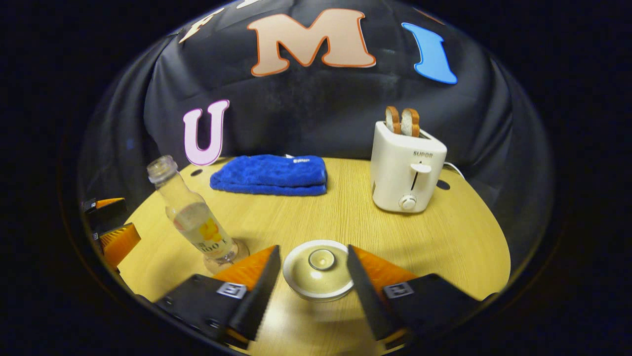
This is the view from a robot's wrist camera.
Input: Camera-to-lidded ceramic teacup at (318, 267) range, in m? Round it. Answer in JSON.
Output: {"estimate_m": 0.15}
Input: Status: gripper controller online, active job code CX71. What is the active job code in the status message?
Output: The active job code is CX71.
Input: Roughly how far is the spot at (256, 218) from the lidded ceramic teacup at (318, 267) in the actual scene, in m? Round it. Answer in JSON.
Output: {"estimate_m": 0.21}
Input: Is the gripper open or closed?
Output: The gripper is open.
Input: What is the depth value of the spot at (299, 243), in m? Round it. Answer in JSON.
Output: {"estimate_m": 0.26}
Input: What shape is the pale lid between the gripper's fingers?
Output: The lid is round.
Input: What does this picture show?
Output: A gripper reaches over a wooden table holding a clear bottle, a folded blue towel, a white toaster with bread in it and a round pale lidded object, with large letters on a dark cloth behind.
